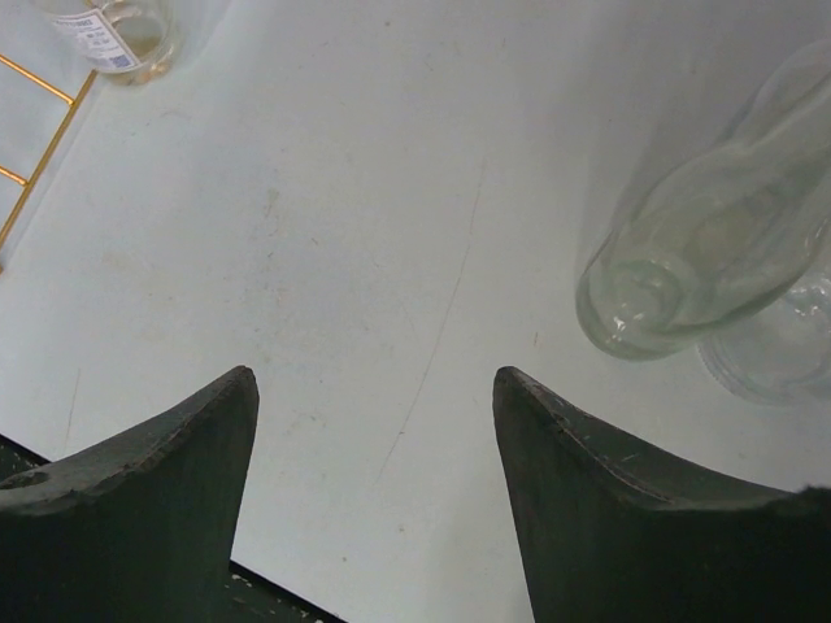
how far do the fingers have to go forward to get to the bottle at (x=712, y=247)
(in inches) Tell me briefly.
The bottle at (x=712, y=247) is 3.8 inches ahead.
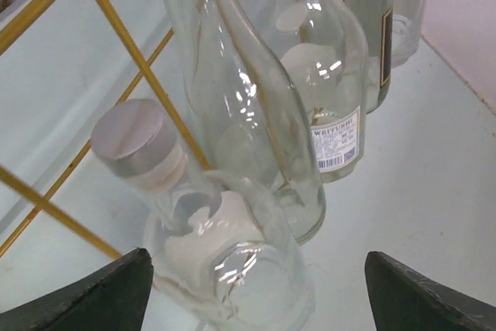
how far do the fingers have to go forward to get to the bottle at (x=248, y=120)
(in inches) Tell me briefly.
The bottle at (x=248, y=120) is 4.9 inches ahead.
